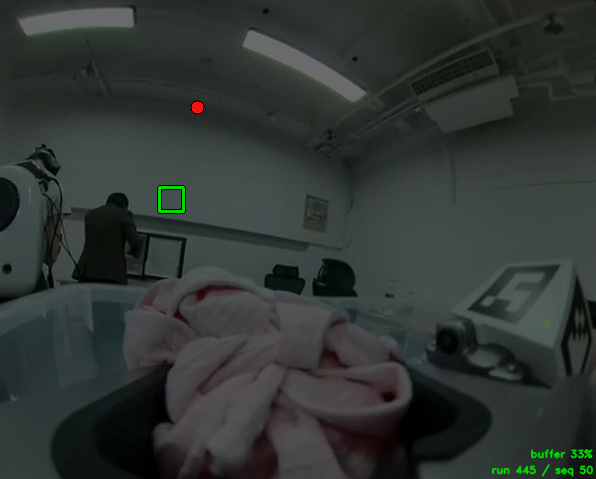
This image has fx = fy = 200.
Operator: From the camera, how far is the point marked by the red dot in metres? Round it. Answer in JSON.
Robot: {"value_m": 2.4}
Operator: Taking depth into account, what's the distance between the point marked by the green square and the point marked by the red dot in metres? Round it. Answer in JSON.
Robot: {"value_m": 1.4}
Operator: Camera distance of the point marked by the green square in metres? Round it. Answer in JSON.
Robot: {"value_m": 2.2}
